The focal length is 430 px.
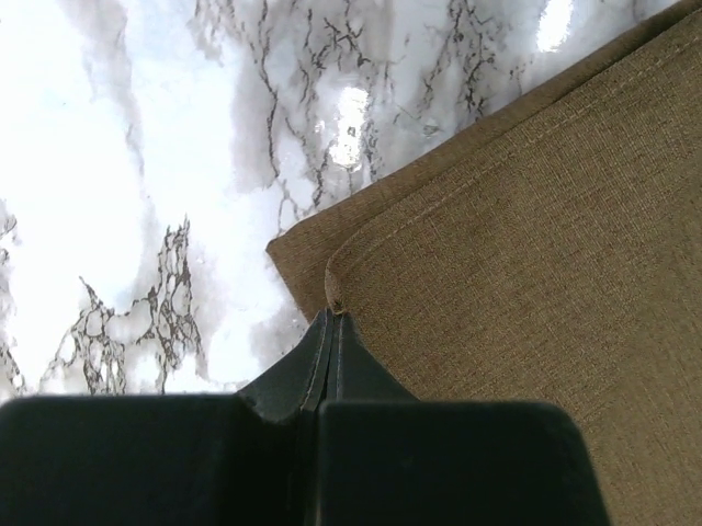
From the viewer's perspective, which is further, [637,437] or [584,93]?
[637,437]

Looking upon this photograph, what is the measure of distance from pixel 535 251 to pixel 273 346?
0.125 meters

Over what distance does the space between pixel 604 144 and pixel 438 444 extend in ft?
0.602

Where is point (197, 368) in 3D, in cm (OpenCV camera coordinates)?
(-7.4, 4.8, 20.4)

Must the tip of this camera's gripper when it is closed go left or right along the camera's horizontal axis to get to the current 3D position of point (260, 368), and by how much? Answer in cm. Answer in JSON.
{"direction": "left", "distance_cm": 3.8}

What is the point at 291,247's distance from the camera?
18.9 cm

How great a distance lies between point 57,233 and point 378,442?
220mm

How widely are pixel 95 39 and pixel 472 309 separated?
0.205m

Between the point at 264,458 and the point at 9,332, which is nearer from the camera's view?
the point at 264,458

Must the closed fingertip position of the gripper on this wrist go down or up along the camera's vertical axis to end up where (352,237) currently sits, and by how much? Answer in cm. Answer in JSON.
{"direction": "up", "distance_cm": 3.2}

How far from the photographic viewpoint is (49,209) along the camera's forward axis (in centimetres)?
19.8

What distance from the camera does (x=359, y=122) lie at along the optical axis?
0.627 feet

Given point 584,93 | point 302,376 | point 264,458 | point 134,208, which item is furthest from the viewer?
point 134,208

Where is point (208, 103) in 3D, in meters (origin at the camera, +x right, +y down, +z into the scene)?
(-0.065, -0.074, 0.192)

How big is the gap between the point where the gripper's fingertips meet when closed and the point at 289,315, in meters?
0.056

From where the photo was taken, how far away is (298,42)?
0.618ft

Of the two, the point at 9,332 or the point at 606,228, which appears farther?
the point at 9,332

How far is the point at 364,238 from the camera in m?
0.181

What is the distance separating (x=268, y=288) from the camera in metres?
0.199

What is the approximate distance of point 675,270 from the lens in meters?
0.187

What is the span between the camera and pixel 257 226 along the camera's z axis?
0.645 feet

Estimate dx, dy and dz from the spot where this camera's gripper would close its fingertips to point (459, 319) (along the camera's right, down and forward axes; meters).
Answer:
(0.052, 0.003, 0.036)

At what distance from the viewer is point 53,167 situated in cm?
19.6

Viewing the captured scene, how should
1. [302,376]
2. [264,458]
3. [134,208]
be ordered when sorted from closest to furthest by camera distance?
[264,458]
[302,376]
[134,208]

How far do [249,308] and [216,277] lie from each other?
0.068ft

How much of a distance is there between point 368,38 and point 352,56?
0.033 feet

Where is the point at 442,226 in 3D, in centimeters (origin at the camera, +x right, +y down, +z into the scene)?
(3.7, -1.8, 18.0)
